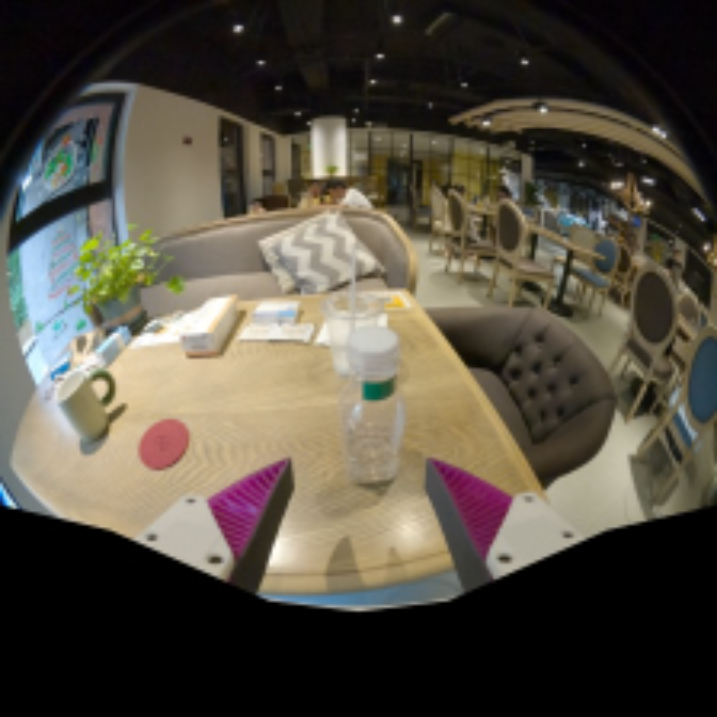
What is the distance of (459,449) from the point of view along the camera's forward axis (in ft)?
1.01

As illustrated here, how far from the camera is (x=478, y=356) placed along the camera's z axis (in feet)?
2.73

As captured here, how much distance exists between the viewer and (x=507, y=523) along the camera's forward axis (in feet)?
0.26

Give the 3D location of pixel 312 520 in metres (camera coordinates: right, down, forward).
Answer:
(-0.046, 0.161, 0.241)

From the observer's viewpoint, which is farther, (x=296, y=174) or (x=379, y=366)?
(x=296, y=174)

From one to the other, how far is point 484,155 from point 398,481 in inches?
276.74

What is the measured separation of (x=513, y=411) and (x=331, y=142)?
17.118ft

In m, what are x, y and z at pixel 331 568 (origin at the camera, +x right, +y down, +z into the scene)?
(-0.025, 0.190, 0.198)

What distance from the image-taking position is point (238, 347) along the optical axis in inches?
19.44

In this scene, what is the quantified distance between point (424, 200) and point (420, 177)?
0.54 metres

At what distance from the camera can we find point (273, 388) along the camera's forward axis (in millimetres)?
401

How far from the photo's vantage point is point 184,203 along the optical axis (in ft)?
6.56

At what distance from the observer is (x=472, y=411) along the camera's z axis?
0.36 metres

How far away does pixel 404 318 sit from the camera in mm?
583

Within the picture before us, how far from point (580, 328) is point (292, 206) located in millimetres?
3976

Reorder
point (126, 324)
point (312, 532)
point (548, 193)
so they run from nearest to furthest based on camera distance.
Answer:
point (312, 532), point (126, 324), point (548, 193)

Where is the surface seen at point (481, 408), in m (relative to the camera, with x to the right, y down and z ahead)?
(0.174, 0.072, 0.367)

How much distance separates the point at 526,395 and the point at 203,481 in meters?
0.81

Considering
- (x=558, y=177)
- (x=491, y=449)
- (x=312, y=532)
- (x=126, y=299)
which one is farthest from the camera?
(x=558, y=177)

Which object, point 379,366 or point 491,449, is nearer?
point 379,366

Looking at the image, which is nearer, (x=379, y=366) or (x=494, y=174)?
(x=379, y=366)

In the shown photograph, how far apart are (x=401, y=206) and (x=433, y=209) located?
2407 millimetres

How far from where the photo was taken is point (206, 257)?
1.40 metres
